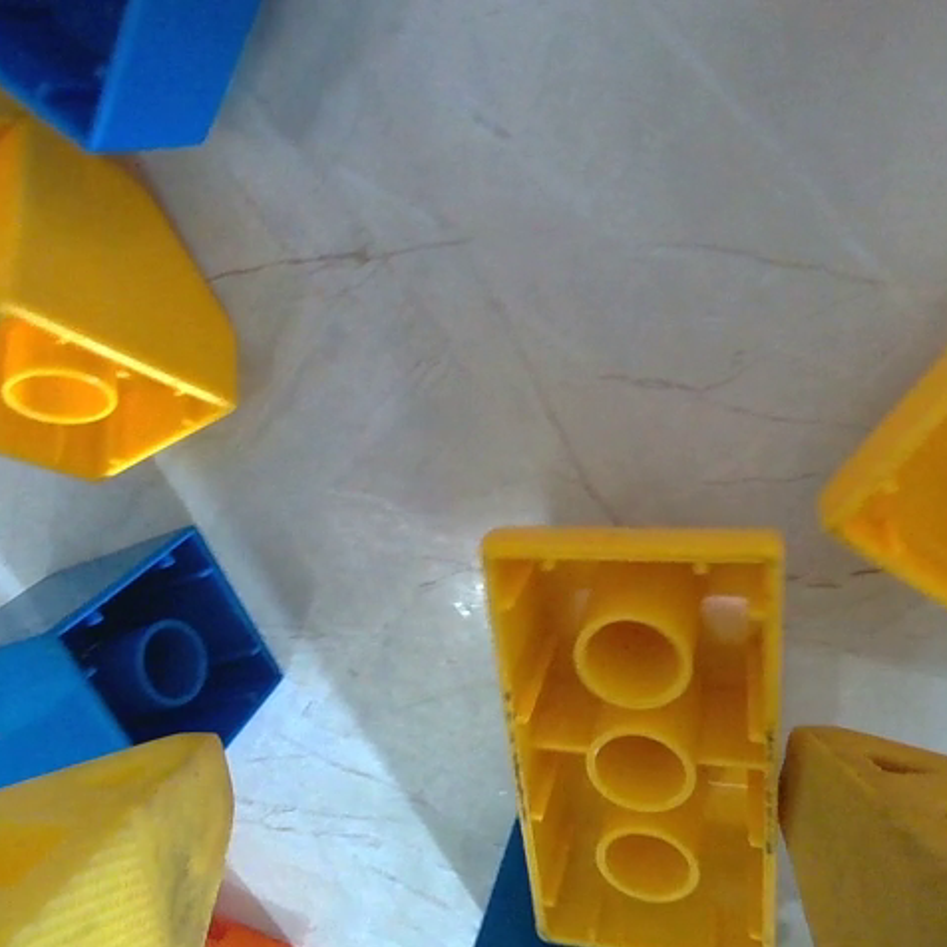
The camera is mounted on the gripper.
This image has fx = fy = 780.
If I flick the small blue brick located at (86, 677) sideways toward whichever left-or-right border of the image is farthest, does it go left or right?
right

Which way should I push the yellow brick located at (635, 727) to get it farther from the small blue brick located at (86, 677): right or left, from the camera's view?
right

